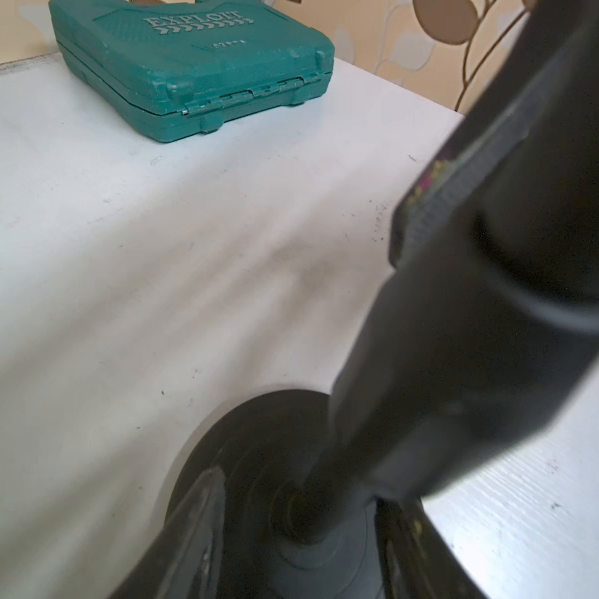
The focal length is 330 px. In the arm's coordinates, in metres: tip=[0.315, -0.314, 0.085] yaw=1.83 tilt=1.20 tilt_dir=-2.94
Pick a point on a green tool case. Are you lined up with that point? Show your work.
Green tool case: at (187, 67)
Spot straight below the gripper: (274, 534)
Gap right in the image ≈ -0.098 m
Gap up in the image ≈ 0.299 m
Image right, in the arm's axes = (cos(yaw), sin(yaw)) = (cos(1.83), sin(1.83)) = (-0.256, 0.967)
Image up, in the arm's axes = (-sin(yaw), cos(yaw)) = (-0.967, -0.256)
Move = gap right × image right + gap up × image up = -0.098 × (-0.256, 0.967) + 0.299 × (-0.967, -0.256) = (-0.264, -0.171) m
Goal = tip + move = (0.315, -0.314) + (-0.264, -0.171) = (0.051, -0.485) m
Distance to move = √((-0.264)² + (-0.171)²) = 0.315 m
Lined up (within 0.02 m)? 0.315 ≥ 0.02, so no
